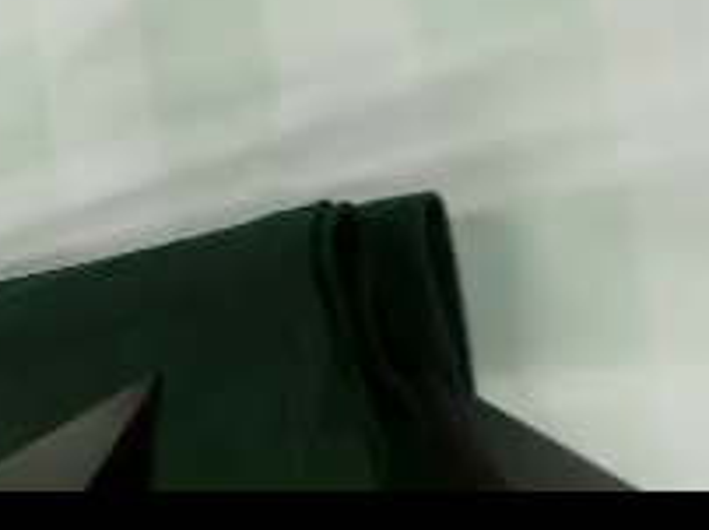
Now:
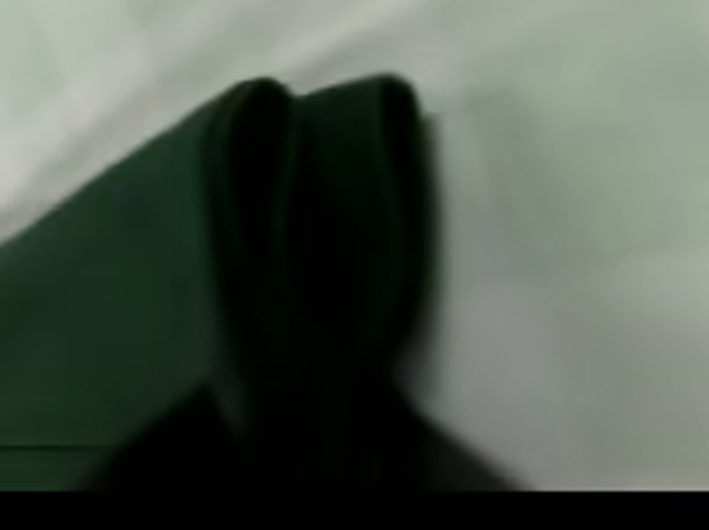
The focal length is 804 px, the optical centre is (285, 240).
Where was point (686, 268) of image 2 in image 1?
[620, 386]
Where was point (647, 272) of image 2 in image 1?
[594, 386]
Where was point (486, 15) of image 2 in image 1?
[508, 200]
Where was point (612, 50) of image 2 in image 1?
[591, 239]
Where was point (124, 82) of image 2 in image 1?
[173, 189]
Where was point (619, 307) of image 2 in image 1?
[571, 409]
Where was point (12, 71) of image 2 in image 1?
[47, 158]
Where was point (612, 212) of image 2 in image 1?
[576, 343]
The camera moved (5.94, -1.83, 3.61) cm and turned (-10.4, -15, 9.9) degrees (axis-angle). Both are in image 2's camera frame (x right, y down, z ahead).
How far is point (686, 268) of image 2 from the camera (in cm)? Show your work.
In image 1: (620, 386)
Lens distortion: small
Corrected for the turn = (620, 386) rotated by (10.4, 15, -9.9) degrees = (910, 161)
Parallax in x = 910 - 686 = 224 px
Pixels from centre = 910 - 285 = 625 px
Depth = (focal length × move right - pixels from centre × move ahead) / parallax = (804 × 5.94 - 625 × 3.61) / 224 = (4775.76 - 2256.25) / 224 = 2519.51 / 224 = 11.2 cm
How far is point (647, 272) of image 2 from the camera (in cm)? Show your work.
In image 1: (594, 386)
Lens distortion: small
Corrected for the turn = (594, 386) rotated by (10.4, 15, -9.9) degrees = (875, 166)
Parallax in x = 875 - 647 = 228 px
Pixels from centre = 875 - 285 = 590 px
Depth = (focal length × move right - pixels from centre × move ahead) / parallax = (804 × 5.94 - 590 × 3.61) / 228 = (4775.76 - 2129.9) / 228 = 2645.86 / 228 = 11.6 cm
